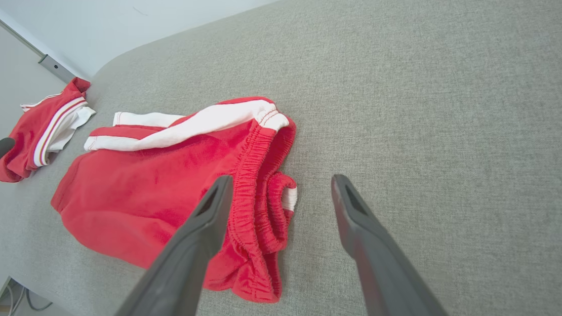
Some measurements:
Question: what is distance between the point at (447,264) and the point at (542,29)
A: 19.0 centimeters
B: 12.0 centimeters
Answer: A: 19.0 centimeters

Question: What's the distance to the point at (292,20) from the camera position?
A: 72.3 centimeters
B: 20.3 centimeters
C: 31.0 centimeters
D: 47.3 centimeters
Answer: C: 31.0 centimeters

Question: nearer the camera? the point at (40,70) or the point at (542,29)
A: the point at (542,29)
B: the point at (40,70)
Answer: A: the point at (542,29)

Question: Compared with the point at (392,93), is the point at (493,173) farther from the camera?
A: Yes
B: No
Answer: B: No

